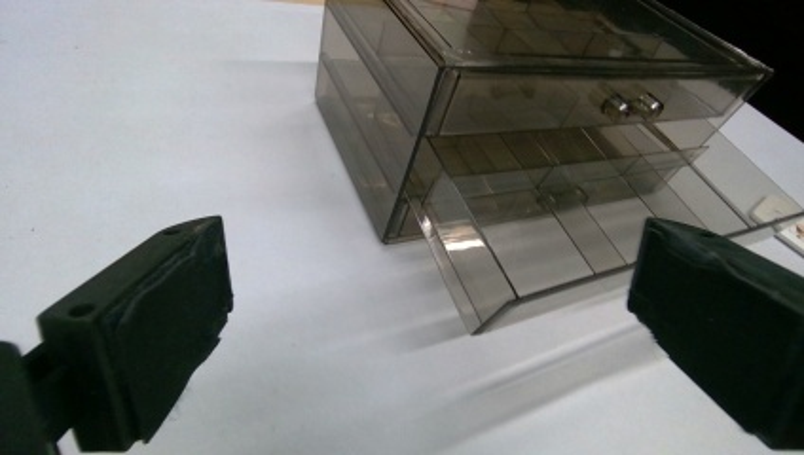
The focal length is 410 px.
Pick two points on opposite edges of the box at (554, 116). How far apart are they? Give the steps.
True size ≈ 24.7 cm
Edge pixels: (353, 183), (742, 54)
Apparent size = sqrt((742 - 353)^2 + (183 - 54)^2) = 410 px
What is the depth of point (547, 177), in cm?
23.4
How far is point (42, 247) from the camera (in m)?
0.173
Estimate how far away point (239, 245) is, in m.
0.199
